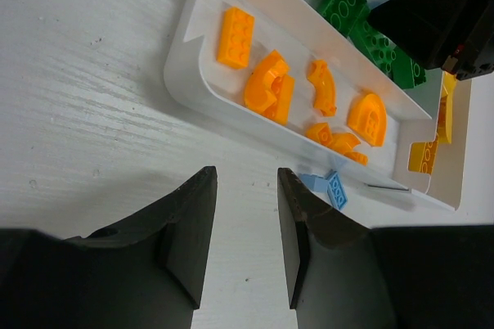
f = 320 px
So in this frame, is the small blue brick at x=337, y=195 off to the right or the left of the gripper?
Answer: Right
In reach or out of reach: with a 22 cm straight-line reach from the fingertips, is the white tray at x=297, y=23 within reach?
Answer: Yep
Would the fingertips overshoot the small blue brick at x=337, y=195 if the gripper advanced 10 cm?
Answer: Yep
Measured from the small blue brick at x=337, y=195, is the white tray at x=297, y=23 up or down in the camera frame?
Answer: Up
